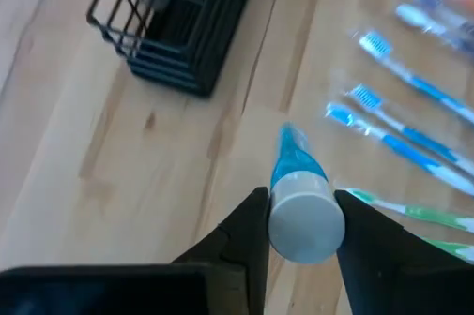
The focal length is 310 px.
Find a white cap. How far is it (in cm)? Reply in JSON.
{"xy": [306, 220], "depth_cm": 8.9}
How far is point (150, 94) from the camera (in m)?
0.315
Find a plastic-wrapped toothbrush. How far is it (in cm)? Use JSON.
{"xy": [340, 112], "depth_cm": 33.1}
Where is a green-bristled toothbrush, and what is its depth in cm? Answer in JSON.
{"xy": [469, 224], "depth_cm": 32.1}
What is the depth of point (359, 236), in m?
0.077
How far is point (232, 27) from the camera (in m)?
0.324
